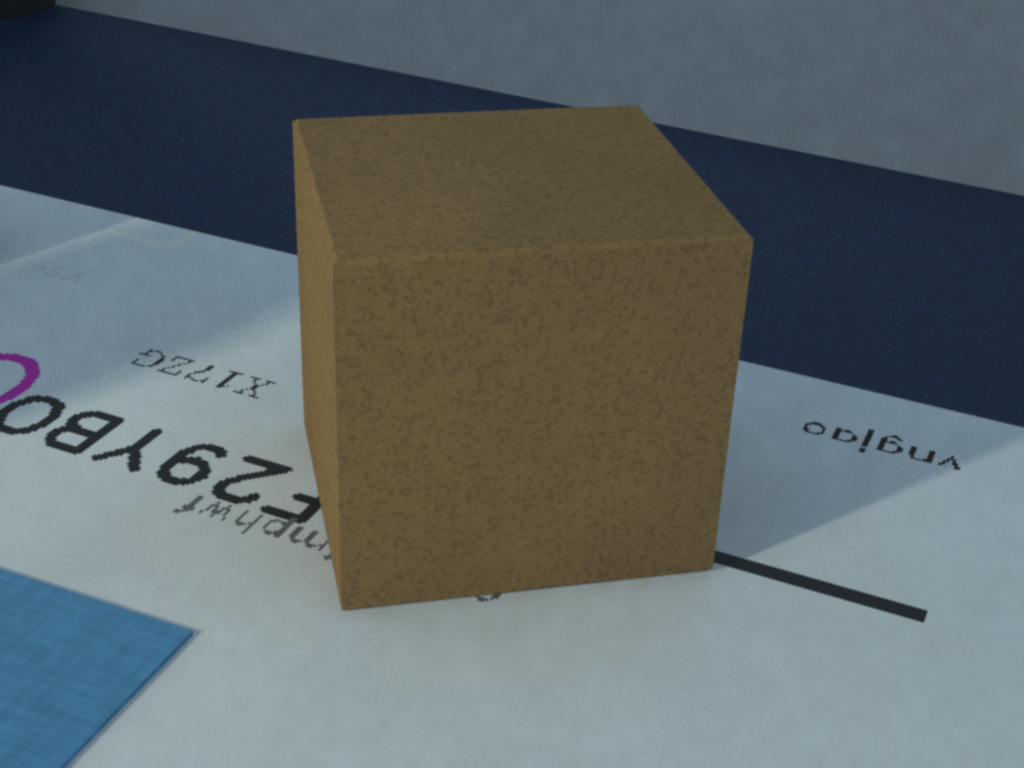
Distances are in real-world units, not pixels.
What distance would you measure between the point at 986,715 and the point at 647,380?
0.259 feet

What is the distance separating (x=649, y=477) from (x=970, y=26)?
2.485m

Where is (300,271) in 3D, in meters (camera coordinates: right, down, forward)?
(-0.042, -0.022, 0.298)

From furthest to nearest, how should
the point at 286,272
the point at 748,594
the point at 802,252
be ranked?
the point at 802,252
the point at 286,272
the point at 748,594

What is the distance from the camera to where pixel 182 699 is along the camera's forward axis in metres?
0.247

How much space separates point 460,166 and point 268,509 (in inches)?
3.08

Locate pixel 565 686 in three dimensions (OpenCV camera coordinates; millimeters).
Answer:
(9, 51, 253)

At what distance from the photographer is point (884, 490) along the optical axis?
0.308 metres

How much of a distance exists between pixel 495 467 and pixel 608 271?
4.0 centimetres

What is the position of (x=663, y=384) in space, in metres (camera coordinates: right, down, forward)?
(0.026, 0.000, 0.258)

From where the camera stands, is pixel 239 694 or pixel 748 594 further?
pixel 748 594

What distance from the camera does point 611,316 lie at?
0.249 metres

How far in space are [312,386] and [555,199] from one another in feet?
0.215

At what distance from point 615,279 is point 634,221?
12 mm

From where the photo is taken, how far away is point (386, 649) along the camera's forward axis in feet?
0.851

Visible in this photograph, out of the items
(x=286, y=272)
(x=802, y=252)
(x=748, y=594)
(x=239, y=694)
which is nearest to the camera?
(x=239, y=694)

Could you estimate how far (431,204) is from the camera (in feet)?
0.834

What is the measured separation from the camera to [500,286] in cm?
24.2

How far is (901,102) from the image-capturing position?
2662mm

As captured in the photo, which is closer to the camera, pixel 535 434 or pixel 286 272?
pixel 535 434

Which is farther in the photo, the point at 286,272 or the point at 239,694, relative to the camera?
the point at 286,272

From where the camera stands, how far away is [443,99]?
2.968m

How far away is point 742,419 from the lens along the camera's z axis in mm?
331
